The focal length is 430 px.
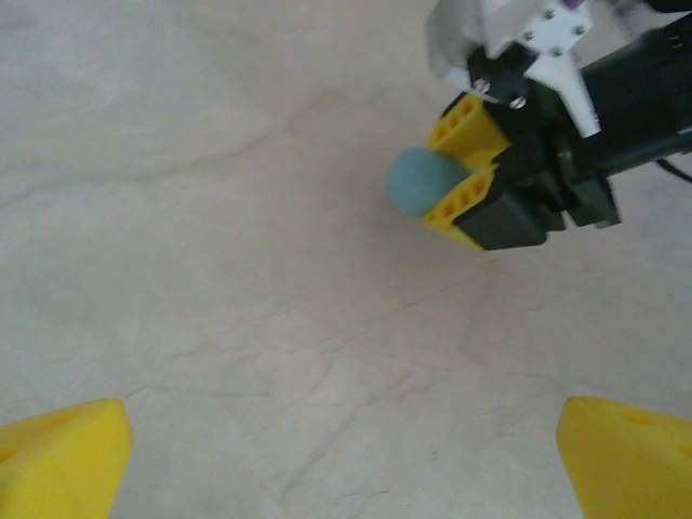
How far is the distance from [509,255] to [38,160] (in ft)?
1.08

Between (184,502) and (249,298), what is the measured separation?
0.341 feet

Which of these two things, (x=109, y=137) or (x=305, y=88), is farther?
(x=305, y=88)

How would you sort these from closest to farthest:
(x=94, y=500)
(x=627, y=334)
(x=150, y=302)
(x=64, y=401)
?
(x=94, y=500), (x=64, y=401), (x=150, y=302), (x=627, y=334)

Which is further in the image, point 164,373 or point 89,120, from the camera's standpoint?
point 89,120

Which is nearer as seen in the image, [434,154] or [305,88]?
[434,154]

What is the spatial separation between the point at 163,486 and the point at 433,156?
0.23 metres

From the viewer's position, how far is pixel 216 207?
0.26 meters

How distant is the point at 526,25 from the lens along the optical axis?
15.3 centimetres

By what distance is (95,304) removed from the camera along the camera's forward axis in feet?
0.69

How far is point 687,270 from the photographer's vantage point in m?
0.46

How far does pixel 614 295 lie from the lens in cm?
38.5

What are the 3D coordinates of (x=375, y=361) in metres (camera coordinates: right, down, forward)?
(0.022, 0.061, 0.259)

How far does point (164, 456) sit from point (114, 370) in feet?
0.15

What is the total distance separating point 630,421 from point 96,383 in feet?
0.68

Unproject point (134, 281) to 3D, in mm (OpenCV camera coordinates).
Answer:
(-107, 11, 221)

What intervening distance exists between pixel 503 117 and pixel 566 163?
6.0 cm

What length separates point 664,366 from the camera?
37.3 centimetres

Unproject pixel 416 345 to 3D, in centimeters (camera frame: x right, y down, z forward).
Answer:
(5.0, 5.5, 27.6)

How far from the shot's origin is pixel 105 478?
0.287 ft

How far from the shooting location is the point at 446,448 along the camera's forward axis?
25.5cm

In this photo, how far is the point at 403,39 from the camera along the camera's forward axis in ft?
1.35

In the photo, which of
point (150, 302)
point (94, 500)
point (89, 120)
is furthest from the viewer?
point (89, 120)
